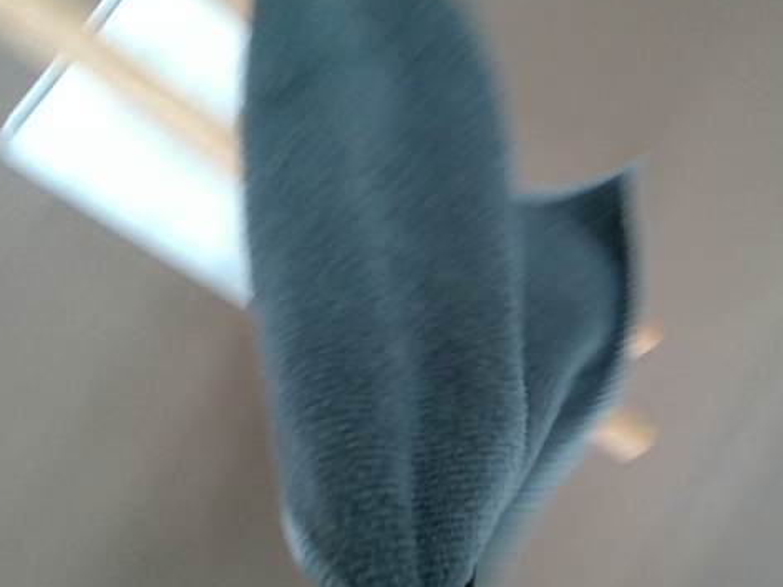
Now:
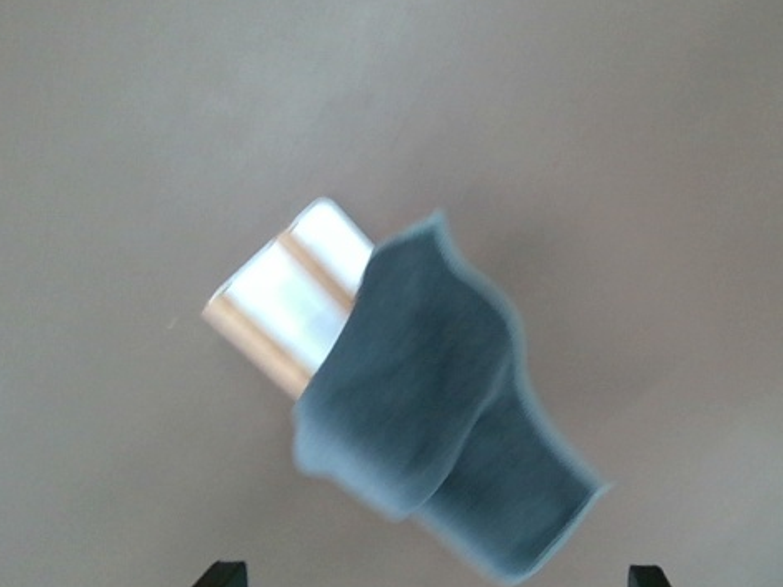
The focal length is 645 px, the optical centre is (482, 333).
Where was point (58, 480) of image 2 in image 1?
out of view
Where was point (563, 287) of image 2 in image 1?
[552, 66]
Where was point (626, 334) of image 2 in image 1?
[644, 125]
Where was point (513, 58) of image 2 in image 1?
out of view
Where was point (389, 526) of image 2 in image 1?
hidden
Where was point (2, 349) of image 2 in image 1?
out of view
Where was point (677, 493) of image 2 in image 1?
[742, 336]
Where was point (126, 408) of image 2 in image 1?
out of view
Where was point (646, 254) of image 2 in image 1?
[647, 7]
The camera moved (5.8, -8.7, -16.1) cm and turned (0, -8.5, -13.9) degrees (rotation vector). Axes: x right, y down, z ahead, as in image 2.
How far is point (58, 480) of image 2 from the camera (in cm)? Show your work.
In image 1: out of view, so can't triangulate
Depth ≈ 43.5 cm
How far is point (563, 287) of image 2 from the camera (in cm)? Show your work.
In image 1: (552, 66)
Lens distortion: small
With the camera's turn undone = (552, 66) rotated by (0, 8.5, 13.9) degrees = (715, 94)
Parallax in y = 94 - 287 = -193 px
Pixels from centre = 94 - 333 = -239 px
Depth = (focal length * move down - pixels from centre * move ahead) / parallax = (645 * (-8.7) - (-239) * (-16.1)) / (-193) = (-5611.5 - 3847.9) / (-193) = -9459.4 / (-193) = 49.0 cm
